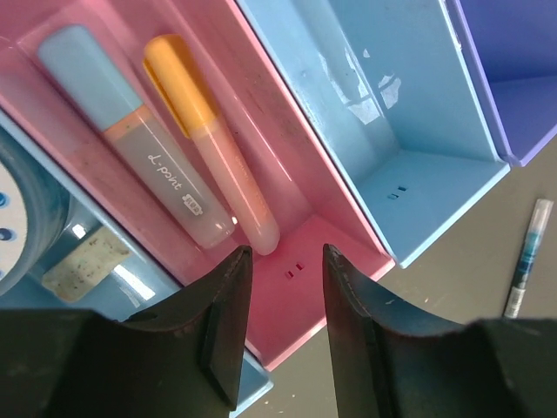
How broad is the light-blue marker at column 139, row 139 in millimeters? Number only. -> 22
Need depth of the beige eraser at column 83, row 266 from the camera. (Unit: millimeters) Number only. -> 165
Please tell me whether the light-blue marker at column 139, row 139 or the pink bin at column 305, row 252 is farther from the camera. -> pink bin
Is the grey tape roll at column 22, row 208 farther from the camera than the orange highlighter at column 214, row 144, or is it the other way around? -> orange highlighter
